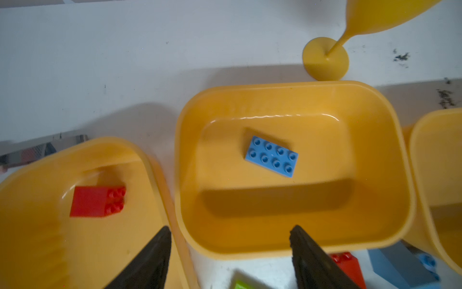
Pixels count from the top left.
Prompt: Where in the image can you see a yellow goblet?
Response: x=325, y=58

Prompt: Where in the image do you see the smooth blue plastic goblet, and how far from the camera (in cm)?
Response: No smooth blue plastic goblet in view, so I can't say.

